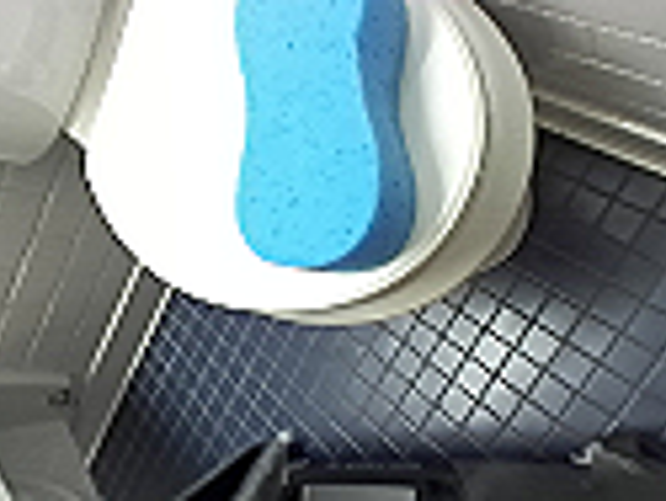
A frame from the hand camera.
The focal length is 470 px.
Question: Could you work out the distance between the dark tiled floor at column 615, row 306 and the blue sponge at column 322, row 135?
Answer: About 54.8 cm, straight-line.

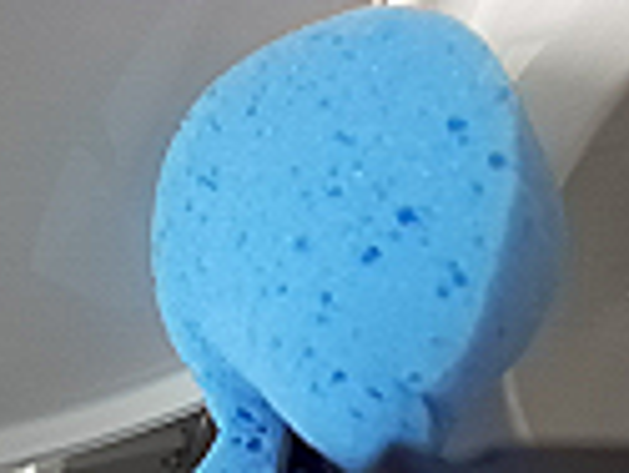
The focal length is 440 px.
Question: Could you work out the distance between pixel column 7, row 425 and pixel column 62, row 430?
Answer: About 2.3 cm, straight-line.

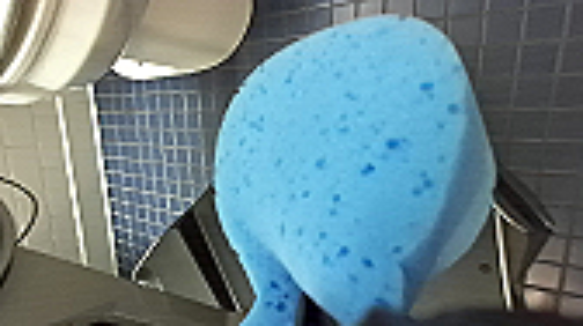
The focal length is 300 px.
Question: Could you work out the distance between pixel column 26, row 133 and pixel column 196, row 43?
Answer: About 66.7 cm, straight-line.

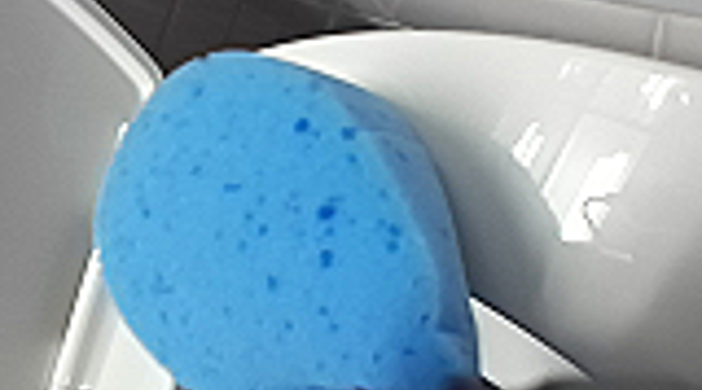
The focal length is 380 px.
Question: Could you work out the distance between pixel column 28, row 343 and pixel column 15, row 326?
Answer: About 1.5 cm, straight-line.

